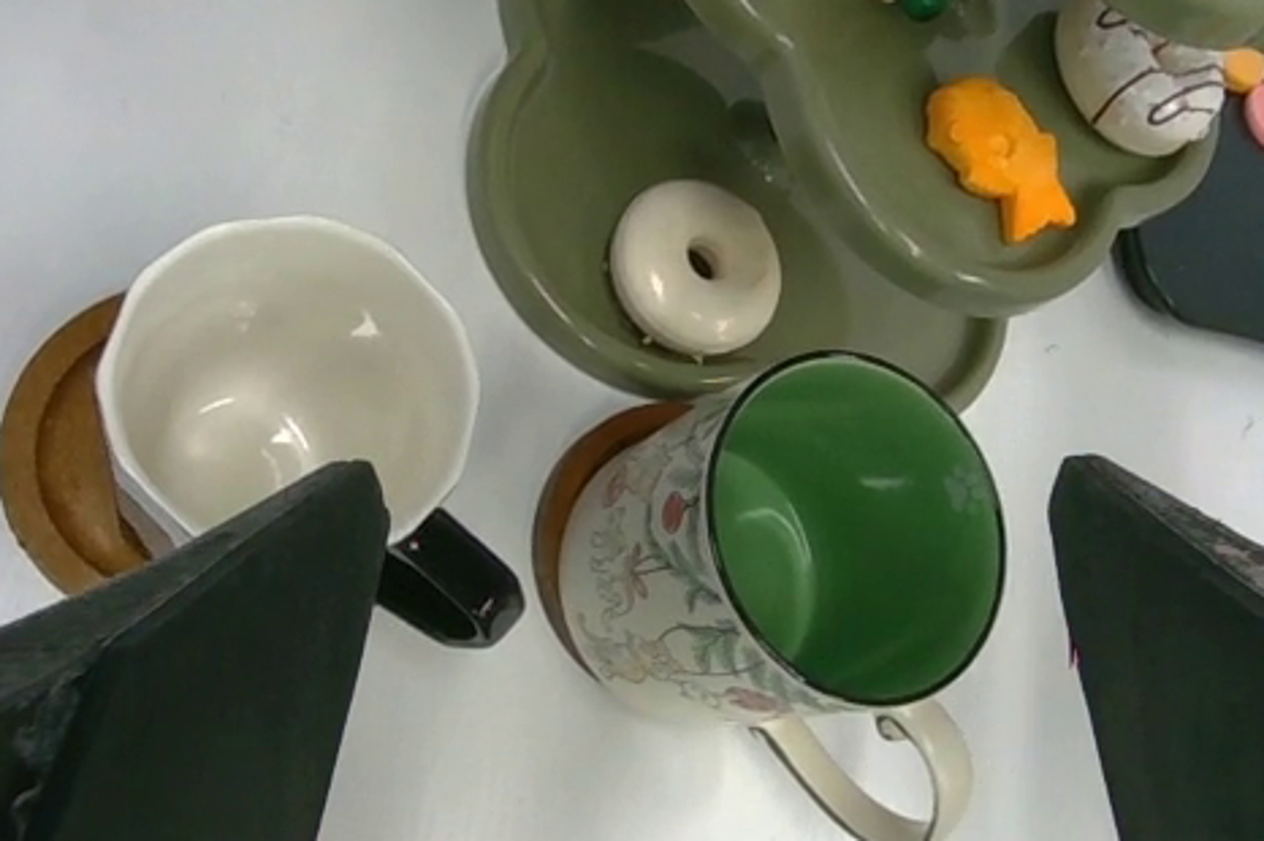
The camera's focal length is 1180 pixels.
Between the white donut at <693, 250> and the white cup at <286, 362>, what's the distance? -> 16.4 cm or so.
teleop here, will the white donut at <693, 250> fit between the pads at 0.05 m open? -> no
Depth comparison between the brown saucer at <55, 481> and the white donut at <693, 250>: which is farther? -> The white donut is the farther one.
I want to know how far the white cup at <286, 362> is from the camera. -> It's 34.4 cm away.
